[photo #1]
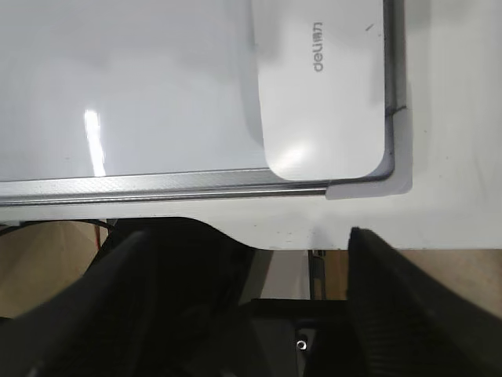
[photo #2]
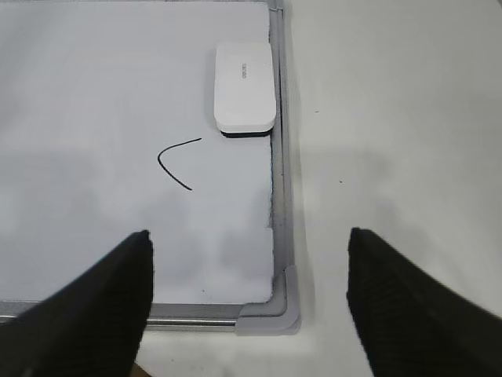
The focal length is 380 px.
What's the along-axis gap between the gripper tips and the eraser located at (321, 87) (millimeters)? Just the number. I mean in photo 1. 86
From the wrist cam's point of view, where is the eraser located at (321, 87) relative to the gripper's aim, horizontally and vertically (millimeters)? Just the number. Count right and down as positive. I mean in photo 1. (+37, -34)
